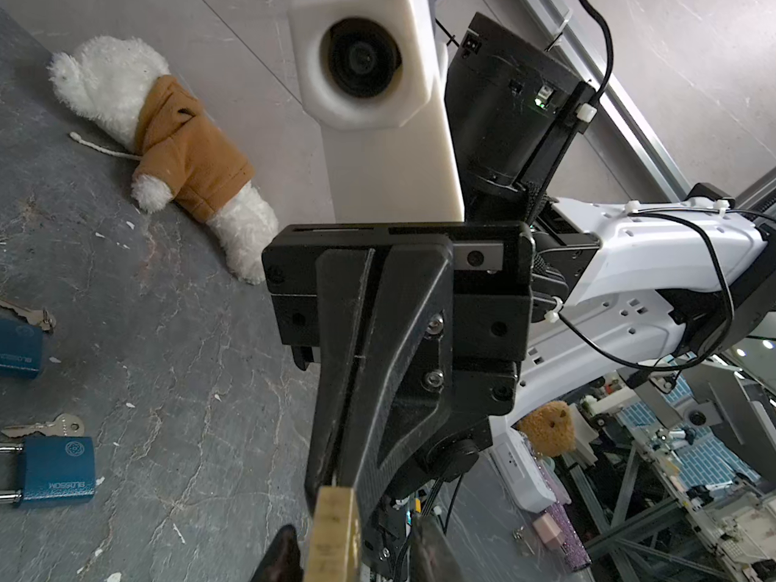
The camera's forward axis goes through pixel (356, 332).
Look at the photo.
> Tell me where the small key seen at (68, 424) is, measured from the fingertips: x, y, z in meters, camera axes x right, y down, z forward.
[-0.186, 0.014, 0.169]
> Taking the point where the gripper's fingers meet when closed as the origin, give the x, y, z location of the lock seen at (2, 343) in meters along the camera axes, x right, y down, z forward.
[-0.219, -0.036, 0.159]
